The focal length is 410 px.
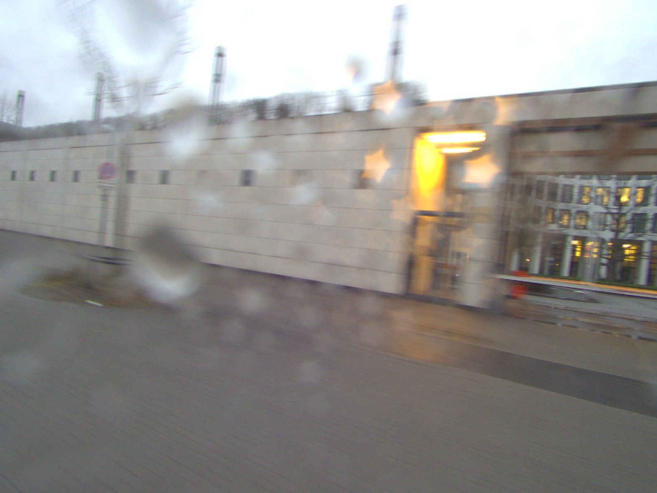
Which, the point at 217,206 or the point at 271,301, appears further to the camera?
the point at 217,206

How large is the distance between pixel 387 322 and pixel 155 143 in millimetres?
14705

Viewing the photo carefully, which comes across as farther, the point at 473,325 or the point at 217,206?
the point at 217,206

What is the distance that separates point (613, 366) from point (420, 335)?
2.92m

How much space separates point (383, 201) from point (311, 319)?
6012 mm

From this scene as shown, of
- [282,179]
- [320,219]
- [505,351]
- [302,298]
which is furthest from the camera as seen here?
[282,179]

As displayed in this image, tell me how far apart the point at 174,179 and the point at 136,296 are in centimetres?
1090

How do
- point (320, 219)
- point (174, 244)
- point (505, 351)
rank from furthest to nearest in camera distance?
point (174, 244) > point (320, 219) > point (505, 351)

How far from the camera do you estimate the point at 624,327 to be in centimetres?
1200

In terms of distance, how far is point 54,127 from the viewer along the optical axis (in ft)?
76.7

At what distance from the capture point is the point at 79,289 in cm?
777

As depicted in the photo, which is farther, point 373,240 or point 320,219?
point 320,219

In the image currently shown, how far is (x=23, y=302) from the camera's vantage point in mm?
6285

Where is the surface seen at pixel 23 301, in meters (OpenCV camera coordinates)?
(-4.95, 0.85, 6.35)

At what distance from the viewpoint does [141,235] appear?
718 inches

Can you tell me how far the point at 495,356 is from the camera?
6.18 meters

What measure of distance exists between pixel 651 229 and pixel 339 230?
51137mm

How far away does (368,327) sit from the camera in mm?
7310

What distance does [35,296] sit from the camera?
6879 millimetres

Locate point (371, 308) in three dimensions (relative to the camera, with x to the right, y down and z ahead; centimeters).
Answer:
(100, 139, 946)

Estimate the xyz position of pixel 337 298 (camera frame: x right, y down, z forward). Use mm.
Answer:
(226, 1311, 10497)

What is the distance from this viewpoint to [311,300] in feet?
32.1

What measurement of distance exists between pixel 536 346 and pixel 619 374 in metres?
1.46
